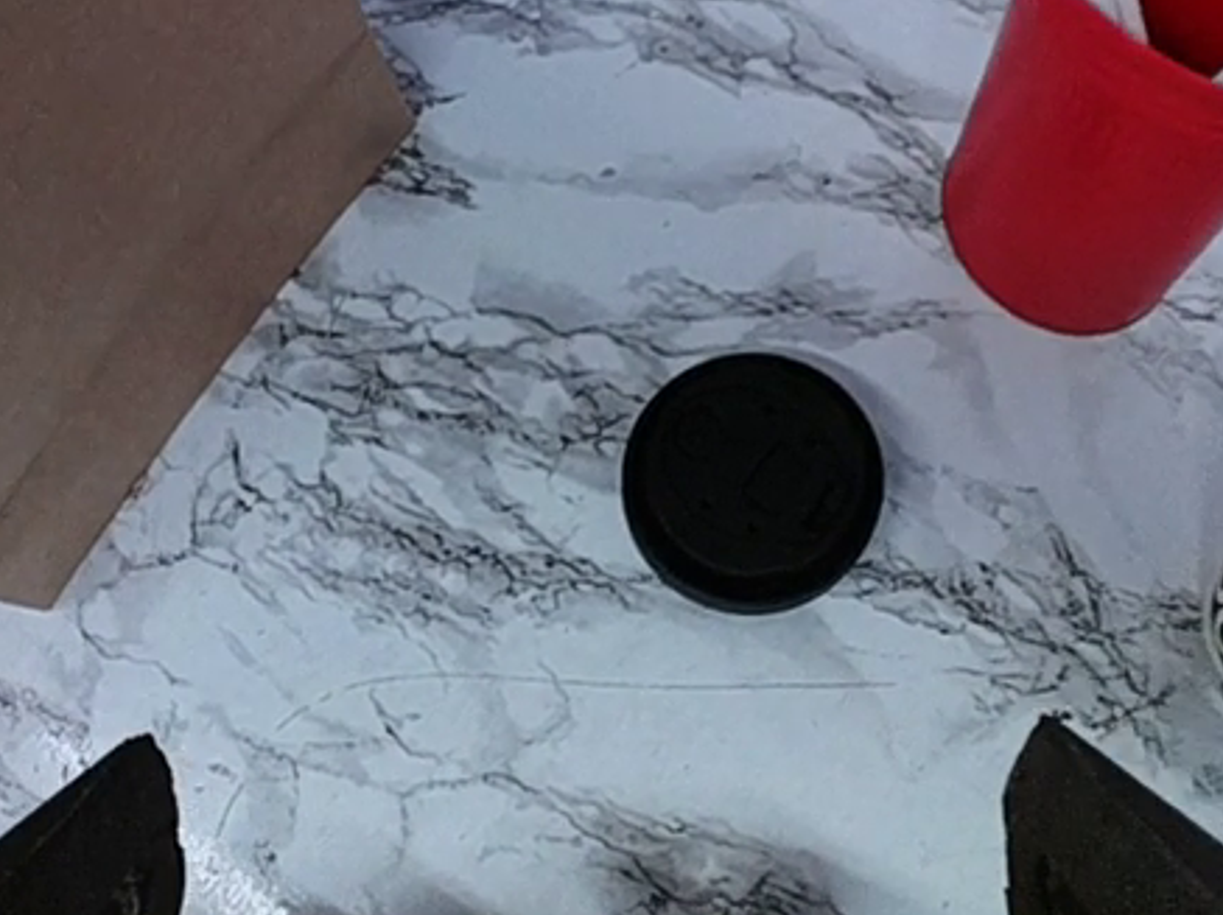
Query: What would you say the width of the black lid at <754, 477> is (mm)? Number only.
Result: 86
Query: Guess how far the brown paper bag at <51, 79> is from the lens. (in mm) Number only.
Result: 226
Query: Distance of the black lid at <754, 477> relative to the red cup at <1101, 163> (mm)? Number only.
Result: 147
